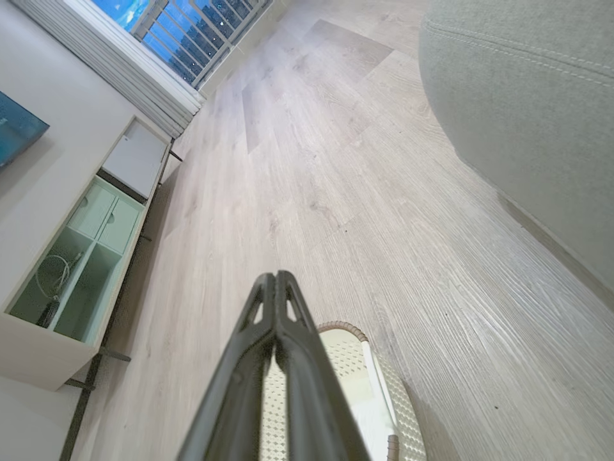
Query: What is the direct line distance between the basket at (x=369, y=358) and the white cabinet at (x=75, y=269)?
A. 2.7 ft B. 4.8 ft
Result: B. 4.8 ft
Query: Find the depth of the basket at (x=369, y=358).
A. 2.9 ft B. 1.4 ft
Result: B. 1.4 ft
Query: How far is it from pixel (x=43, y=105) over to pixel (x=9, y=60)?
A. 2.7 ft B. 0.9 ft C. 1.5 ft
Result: C. 1.5 ft
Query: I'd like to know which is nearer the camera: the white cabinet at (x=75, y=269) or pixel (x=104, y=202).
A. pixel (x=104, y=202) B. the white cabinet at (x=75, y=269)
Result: B. the white cabinet at (x=75, y=269)
